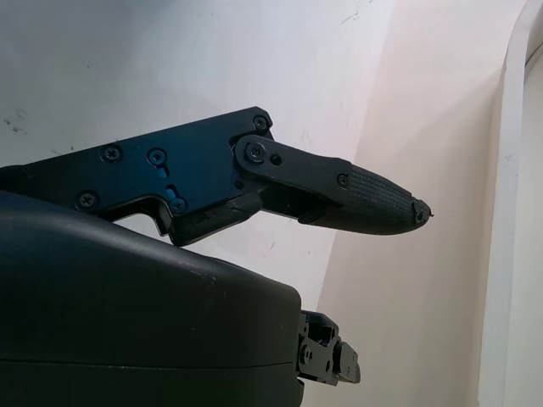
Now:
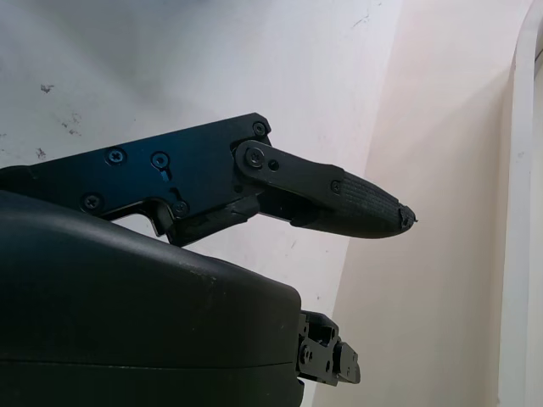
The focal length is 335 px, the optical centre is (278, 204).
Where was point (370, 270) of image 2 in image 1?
[354, 272]
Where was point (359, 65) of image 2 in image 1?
[348, 63]
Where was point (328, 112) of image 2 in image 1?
[314, 110]
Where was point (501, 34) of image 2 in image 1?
[494, 35]
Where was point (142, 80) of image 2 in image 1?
[103, 73]
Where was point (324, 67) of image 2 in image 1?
[310, 64]
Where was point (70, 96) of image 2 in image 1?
[16, 89]
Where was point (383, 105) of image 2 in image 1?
[374, 104]
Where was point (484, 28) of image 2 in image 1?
[477, 28]
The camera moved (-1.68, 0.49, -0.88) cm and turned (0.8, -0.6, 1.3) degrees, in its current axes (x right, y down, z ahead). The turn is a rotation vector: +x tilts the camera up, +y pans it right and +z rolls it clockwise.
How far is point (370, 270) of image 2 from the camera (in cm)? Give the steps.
In image 1: (354, 272)
Lens distortion: small
Corrected for the turn = (354, 272) rotated by (-0.8, 0.6, -1.3) degrees = (360, 275)
Shift in x = 360 − 370 = -10 px
Pixels from centre = 360 − 278 = 82 px
Depth = (focal length × move right − pixels from centre × move ahead) / shift = (335 × (-1.68) − 82 × (-0.88)) / (-10) = (-562.8 − (-72.16)) / (-10) = -490.64 / (-10) = 49.1 cm
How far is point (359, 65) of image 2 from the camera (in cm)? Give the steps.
In image 1: (348, 63)
Lens distortion: small
Corrected for the turn = (348, 63) rotated by (-0.8, 0.6, -1.3) degrees = (348, 67)
Shift in x = 348 − 359 = -11 px
Pixels from centre = 348 − 278 = 70 px
Depth = (focal length × move right − pixels from centre × move ahead) / shift = (335 × (-1.68) − 70 × (-0.88)) / (-11) = (-562.8 − (-61.6)) / (-11) = -501.2 / (-11) = 45.6 cm
